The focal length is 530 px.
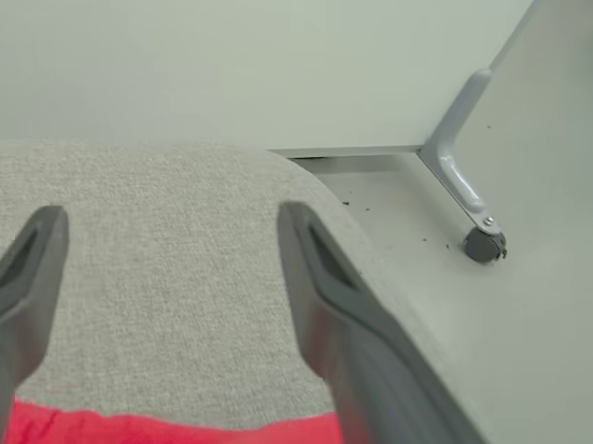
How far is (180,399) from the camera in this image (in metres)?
0.228

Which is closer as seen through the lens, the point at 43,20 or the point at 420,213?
the point at 43,20

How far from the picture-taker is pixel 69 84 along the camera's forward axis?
503mm

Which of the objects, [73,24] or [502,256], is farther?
[502,256]

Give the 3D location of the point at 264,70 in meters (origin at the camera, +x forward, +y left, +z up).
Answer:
(0.621, 0.036, 0.176)

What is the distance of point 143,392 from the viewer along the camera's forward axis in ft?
0.726

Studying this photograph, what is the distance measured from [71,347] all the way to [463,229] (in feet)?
3.054

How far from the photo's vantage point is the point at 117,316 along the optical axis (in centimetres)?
24.0

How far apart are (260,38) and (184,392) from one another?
44.0 cm

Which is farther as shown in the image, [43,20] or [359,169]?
[359,169]

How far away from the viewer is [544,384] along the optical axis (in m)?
0.871

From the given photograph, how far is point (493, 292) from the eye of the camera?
0.969 m

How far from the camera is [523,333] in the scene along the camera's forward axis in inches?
36.58

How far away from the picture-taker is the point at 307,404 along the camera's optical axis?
257mm

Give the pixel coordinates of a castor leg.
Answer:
(461, 181)

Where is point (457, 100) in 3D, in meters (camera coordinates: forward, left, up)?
(0.872, -0.235, 0.184)

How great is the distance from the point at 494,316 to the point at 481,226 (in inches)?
5.83

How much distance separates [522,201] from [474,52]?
1.641 ft
